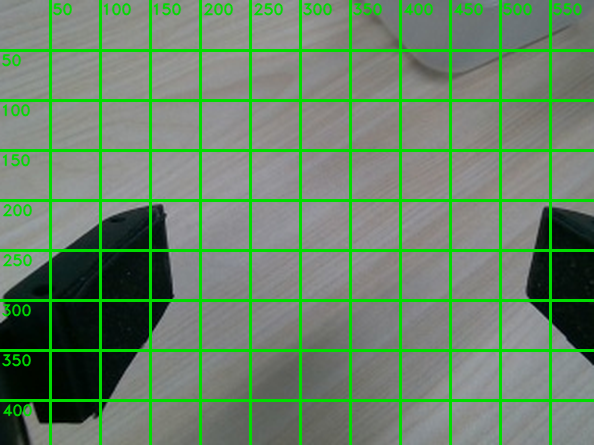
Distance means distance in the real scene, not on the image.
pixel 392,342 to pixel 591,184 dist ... 132 mm.
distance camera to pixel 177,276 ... 161 mm.
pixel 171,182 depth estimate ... 179 mm.
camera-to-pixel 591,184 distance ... 191 mm.
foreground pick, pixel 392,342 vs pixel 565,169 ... Pixel 392,342.
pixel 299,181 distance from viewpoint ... 183 mm.
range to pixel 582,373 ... 152 mm.
